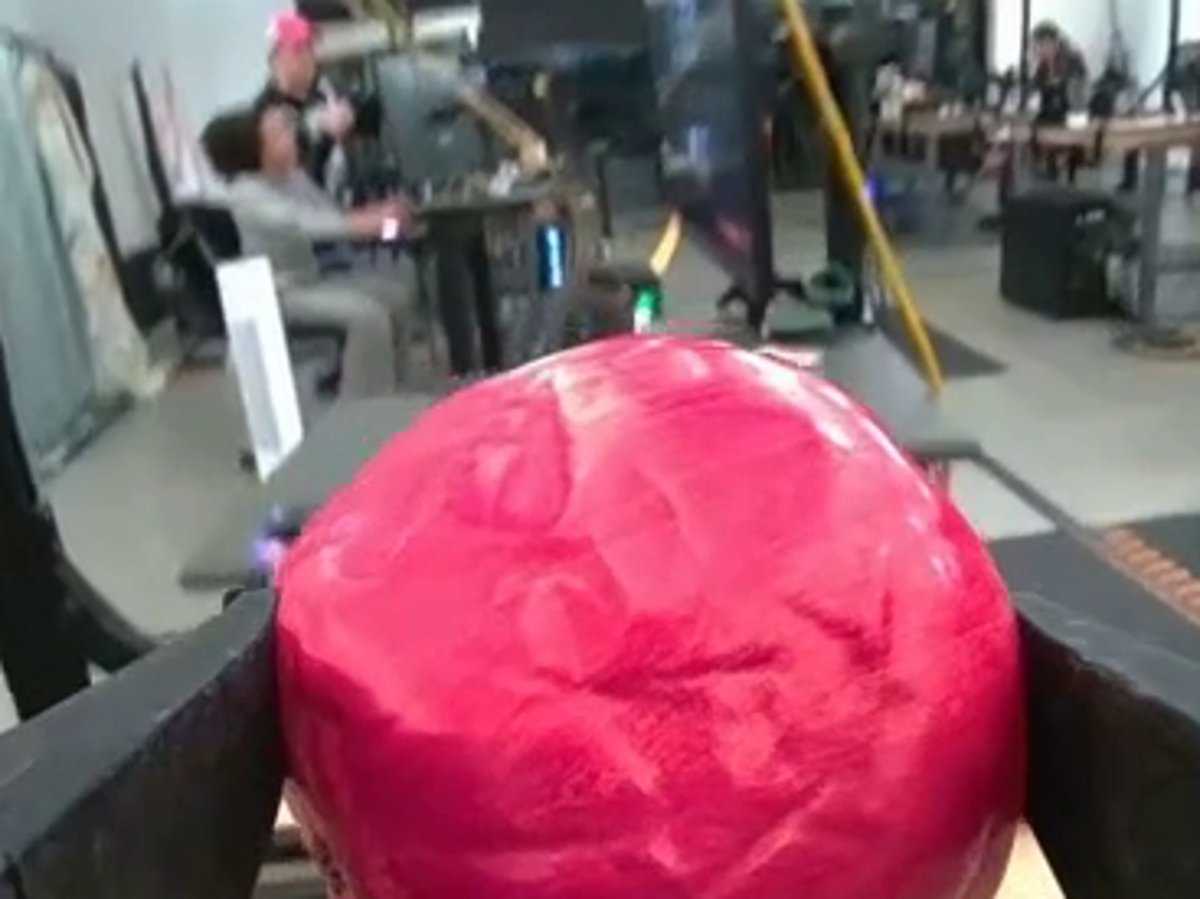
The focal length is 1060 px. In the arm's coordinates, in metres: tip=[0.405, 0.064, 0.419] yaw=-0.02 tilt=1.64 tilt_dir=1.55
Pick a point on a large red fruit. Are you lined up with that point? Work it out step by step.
Large red fruit: at (645, 671)
Going straight down, the gripper lands at: (657, 632)
Error right in the image ≈ -0.001 m
Error up in the image ≈ -0.025 m
Image right, in the arm's axes = (cos(yaw), sin(yaw)) = (cos(-0.02), sin(-0.02)) = (1.000, -0.020)
Image up, in the arm's axes = (-sin(yaw), cos(yaw)) = (0.020, 1.000)
Move = error right × image right + error up × image up = -0.001 × (1.000, -0.020) + (-0.025) × (0.020, 1.000) = (-0.002, -0.025) m
Goal = tip + move = (0.405, 0.064) + (-0.002, -0.025) = (0.403, 0.039) m
Length of the move = √((-0.002)² + (-0.025)²) = 0.025 m
Lined up (within 0.02 m)? 0.025 ≥ 0.02, so no
